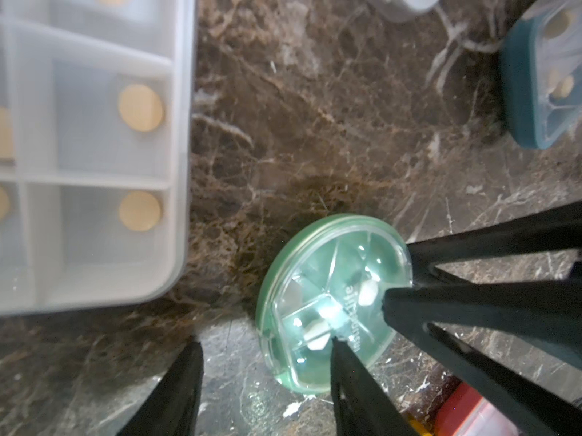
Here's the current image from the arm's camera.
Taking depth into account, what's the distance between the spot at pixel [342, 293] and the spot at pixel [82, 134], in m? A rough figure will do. 0.11
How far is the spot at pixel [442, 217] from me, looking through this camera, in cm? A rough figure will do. 15
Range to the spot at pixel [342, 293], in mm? 116
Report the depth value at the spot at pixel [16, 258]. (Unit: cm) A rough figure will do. 6
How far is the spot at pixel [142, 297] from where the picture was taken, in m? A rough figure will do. 0.07
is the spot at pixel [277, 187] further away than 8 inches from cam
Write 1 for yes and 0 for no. 0
